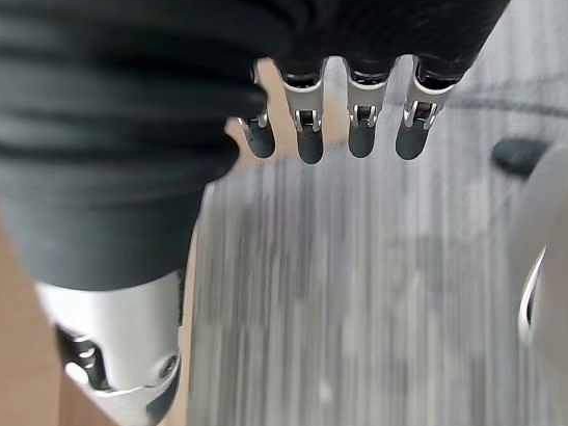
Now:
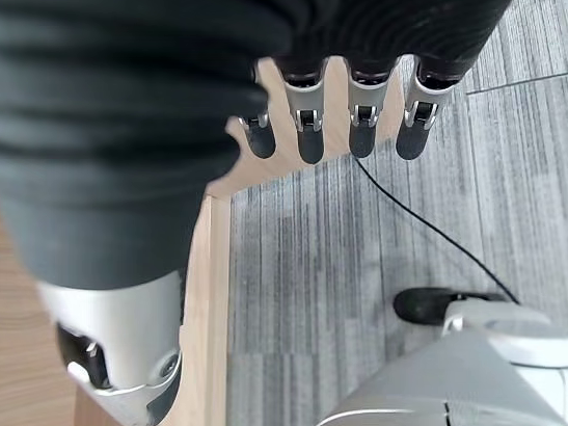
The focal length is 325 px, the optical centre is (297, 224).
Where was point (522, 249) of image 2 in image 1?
[451, 249]
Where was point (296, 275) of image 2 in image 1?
[255, 257]
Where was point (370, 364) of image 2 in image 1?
[311, 339]
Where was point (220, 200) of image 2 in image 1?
hidden
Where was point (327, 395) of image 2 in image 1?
[274, 363]
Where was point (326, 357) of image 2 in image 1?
[276, 331]
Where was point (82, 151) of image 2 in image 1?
on the gripper
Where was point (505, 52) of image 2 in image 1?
hidden
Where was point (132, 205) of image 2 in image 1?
on the gripper
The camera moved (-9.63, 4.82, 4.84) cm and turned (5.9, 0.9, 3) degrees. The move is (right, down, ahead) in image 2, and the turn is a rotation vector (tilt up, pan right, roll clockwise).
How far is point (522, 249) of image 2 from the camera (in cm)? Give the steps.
In image 1: (451, 249)
Lens distortion: small
Corrected for the turn = (451, 249) rotated by (-5.9, -0.9, -3) degrees = (449, 275)
Shift in x = 449 − 522 = -73 px
Pixels from centre = 449 − 297 = 152 px
Depth = (focal length × move right − pixels from centre × move ahead) ÷ shift = (325 × (-9.63) − 152 × 4.84) ÷ (-73) = (-3129.75 − 735.68) ÷ (-73) = -3865.43 ÷ (-73) = 53.0 cm
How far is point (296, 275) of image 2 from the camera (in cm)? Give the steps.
In image 1: (255, 257)
Lens distortion: small
Corrected for the turn = (255, 257) rotated by (-5.9, -0.9, -3) degrees = (252, 294)
Shift in x = 252 − 296 = -44 px
Pixels from centre = 252 − 297 = -45 px
Depth = (focal length × move right − pixels from centre × move ahead) ÷ shift = (325 × (-9.63) − (-45) × 4.84) ÷ (-44) = (-3129.75 − (-217.8)) ÷ (-44) = -2911.95 ÷ (-44) = 66.2 cm
